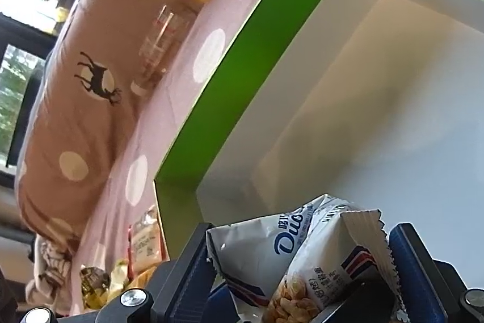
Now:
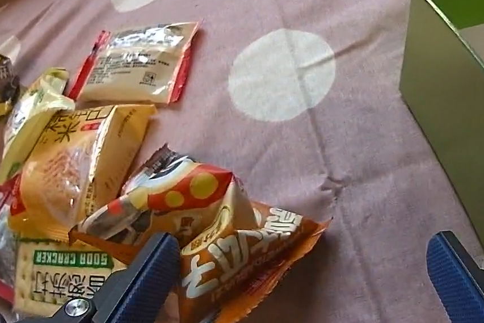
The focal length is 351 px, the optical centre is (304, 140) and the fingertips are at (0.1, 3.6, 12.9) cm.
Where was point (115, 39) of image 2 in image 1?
[135, 228]
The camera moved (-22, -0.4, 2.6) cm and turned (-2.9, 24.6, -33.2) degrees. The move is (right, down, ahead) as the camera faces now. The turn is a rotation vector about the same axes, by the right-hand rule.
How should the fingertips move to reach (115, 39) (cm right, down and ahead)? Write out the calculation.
Match in image 1: (135, 228)
Lens distortion: too large to triangulate
Depth ≈ 23.0 cm
Right of the camera ≈ -14.3 cm
Down from the camera ≈ -7.6 cm
Offset = (right, down, depth) − fingertips = (-14.3, -7.6, 23.0) − (0.1, 3.6, 12.9) = (-14.4, -11.2, 10.1) cm
Would the fingertips close on that exact spot? no
